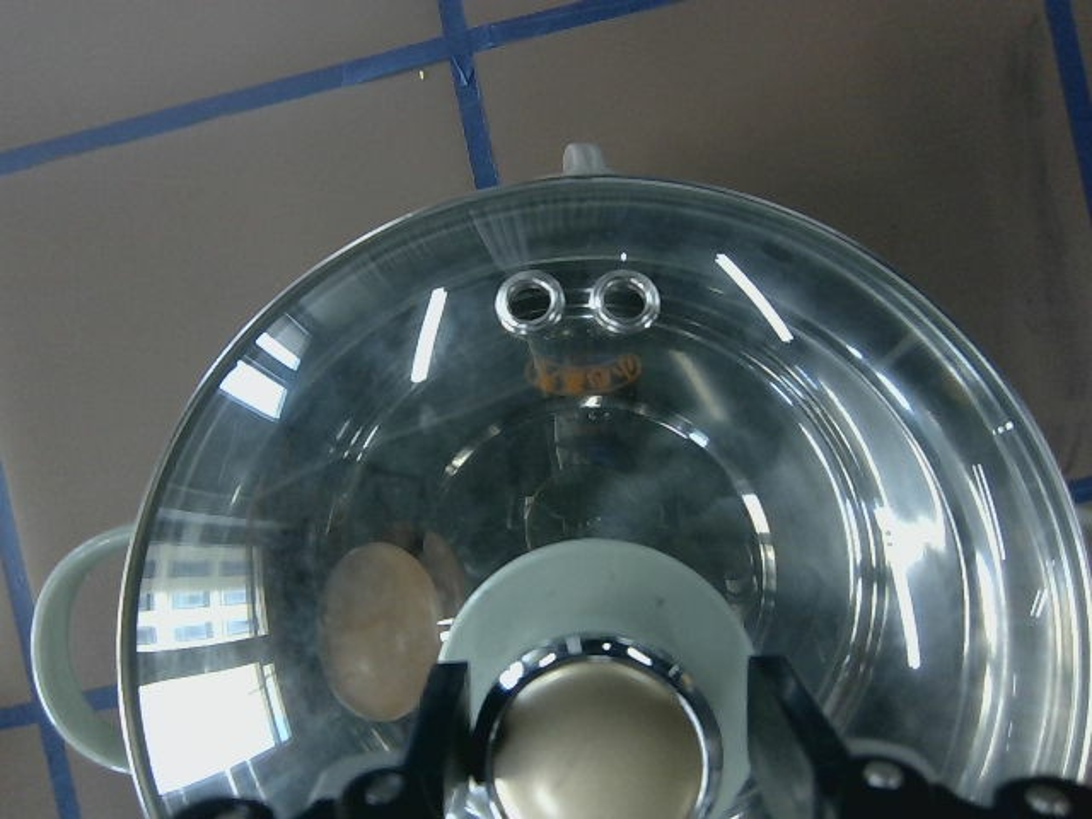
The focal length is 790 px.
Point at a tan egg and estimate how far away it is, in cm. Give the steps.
Pixel: (381, 601)
Endpoints: (321, 632), (437, 632)
Apparent span = 437 - 321 = 116 px
True span ≈ 3.2 cm
Depth = focal length * true span / apparent span = 790 * 3.2 / 116 = 21.8 cm
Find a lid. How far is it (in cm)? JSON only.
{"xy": [855, 413], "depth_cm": 20.3}
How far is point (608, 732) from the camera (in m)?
0.143
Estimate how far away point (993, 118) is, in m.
0.319
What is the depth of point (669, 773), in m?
0.143
